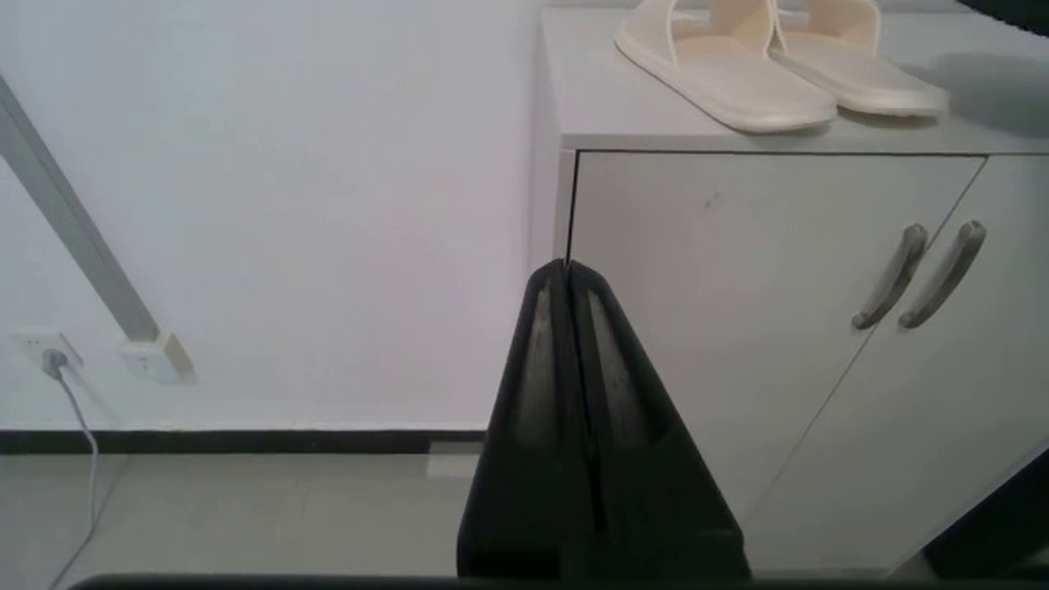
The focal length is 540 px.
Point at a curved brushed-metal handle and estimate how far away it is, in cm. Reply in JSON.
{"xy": [915, 236], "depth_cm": 29.8}
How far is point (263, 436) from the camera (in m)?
0.76
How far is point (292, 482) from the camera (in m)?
0.76
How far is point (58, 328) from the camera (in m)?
0.62
